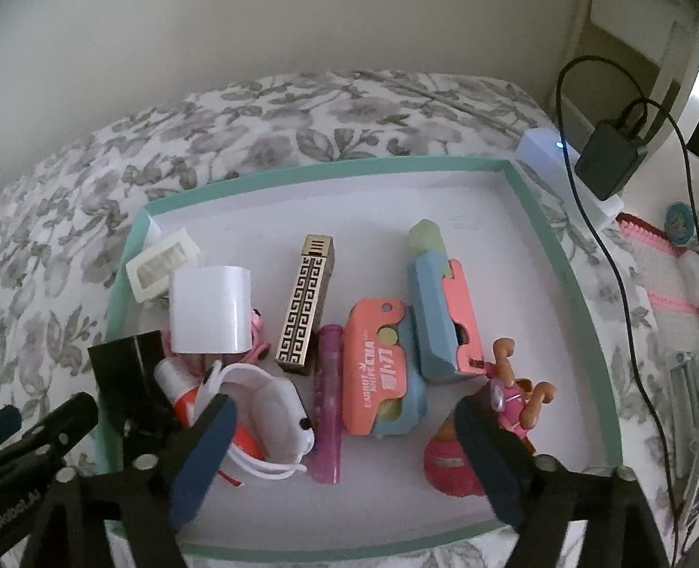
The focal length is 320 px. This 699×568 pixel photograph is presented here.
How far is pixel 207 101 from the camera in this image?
13.65 inches

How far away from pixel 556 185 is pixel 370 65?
323mm

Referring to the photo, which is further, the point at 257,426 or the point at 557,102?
the point at 557,102

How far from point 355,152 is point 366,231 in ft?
0.303

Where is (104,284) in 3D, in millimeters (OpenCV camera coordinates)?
(-207, -5, 208)

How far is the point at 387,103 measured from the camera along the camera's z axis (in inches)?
12.19

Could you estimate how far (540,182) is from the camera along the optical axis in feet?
0.814

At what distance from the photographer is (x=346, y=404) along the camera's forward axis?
0.461 feet

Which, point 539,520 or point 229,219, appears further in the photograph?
point 229,219

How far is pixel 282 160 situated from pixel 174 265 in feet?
0.453

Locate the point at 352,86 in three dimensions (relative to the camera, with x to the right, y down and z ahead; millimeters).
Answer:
(5, -247, 336)

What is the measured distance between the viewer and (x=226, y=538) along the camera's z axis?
120 mm

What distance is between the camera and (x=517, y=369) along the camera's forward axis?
0.163m

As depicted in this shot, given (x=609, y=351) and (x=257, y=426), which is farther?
(x=609, y=351)

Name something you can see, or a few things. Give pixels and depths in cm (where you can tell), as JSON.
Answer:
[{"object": "flowered cloth", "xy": [46, 237]}, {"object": "gold patterned case", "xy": [306, 303], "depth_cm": 16.6}, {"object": "cord", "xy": [270, 411]}, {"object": "tray", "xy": [587, 309], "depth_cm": 15.1}, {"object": "coral case", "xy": [378, 375], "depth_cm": 14.5}, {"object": "purple tube", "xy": [330, 401], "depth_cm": 14.4}]

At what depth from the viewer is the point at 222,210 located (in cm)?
22.6

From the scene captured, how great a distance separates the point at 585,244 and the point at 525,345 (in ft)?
0.415

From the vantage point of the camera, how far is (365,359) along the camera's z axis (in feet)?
0.487
